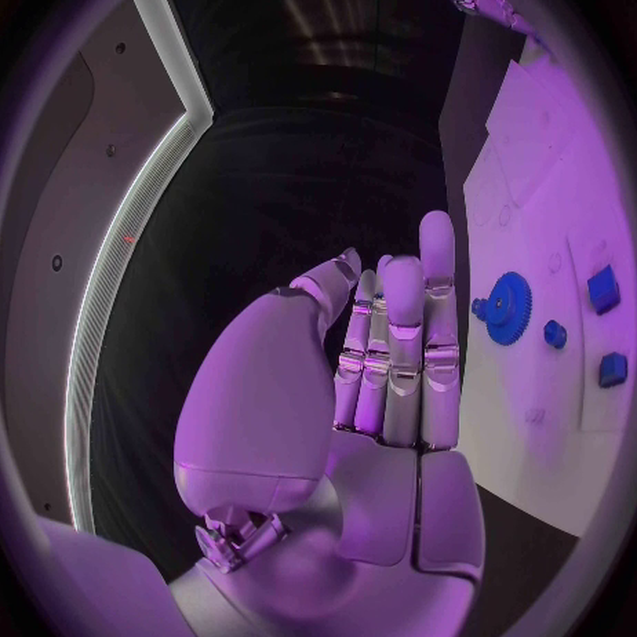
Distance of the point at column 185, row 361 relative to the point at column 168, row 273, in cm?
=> About 37.4 centimeters, straight-line.
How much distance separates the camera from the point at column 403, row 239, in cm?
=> About 59.1 centimeters.
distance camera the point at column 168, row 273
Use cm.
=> The point at column 168, row 273 sits about 71.2 centimeters away.
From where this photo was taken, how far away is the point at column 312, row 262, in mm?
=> I'd say 617 millimeters.
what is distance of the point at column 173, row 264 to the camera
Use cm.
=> About 71.9 centimeters.
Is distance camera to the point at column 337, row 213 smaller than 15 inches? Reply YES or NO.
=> NO
